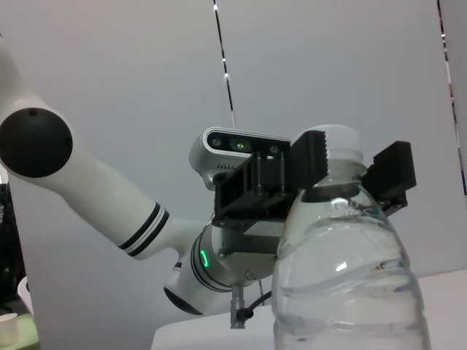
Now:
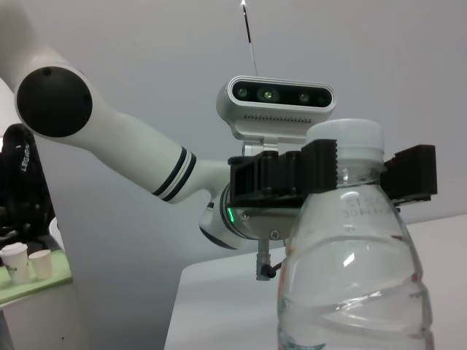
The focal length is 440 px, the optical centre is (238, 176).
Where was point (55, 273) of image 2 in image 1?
[20, 339]
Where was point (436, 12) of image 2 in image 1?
[403, 79]
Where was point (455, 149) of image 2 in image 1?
[427, 208]
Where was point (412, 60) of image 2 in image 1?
[382, 123]
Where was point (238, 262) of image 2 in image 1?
[214, 322]
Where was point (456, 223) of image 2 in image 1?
[432, 282]
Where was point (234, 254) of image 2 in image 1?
[210, 313]
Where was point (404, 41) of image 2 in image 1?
[374, 105]
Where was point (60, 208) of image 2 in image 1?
[31, 263]
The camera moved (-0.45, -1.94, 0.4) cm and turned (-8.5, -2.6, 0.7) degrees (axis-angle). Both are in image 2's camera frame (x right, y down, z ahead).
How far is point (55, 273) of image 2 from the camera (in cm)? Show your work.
In image 1: (20, 339)
Lens distortion: small
Corrected for the turn = (20, 339) rotated by (8.5, 2.6, -0.7) degrees = (54, 268)
Shift in y = 268 - 273 = -5 px, too small to triangulate
Depth ≈ 143.7 cm
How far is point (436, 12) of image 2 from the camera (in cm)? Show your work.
In image 1: (403, 79)
Lens distortion: small
Corrected for the turn = (403, 79) rotated by (8.5, 2.6, -0.7) degrees = (433, 3)
Shift in y = 3 - 12 = -9 px, too small to triangulate
Depth ≈ 76.9 cm
